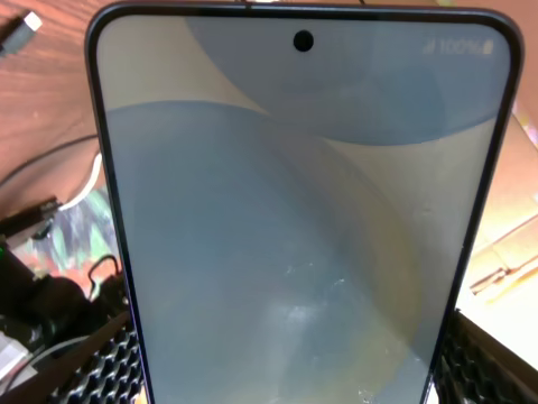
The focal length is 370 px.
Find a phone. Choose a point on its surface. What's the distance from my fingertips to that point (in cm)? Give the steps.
Where the fingertips would meet: at (275, 331), depth ≈ 9.5 cm
Phone: at (302, 121), depth ≈ 6.5 cm
Forward = object depth - fingertip depth = 6.5 - 9.5 = -3.0 cm
Right of the fingertips ≈ 0.5 cm
Down from the fingertips ≈ -4.8 cm
Distance = sqrt(forward^2 + right^2 + down^2) = sqrt((-3.0)^2 + 0.5^2 + (-4.8)^2) = 5.7 cm
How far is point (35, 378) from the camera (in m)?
0.068
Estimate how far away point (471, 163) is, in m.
0.067
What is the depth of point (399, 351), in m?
0.086
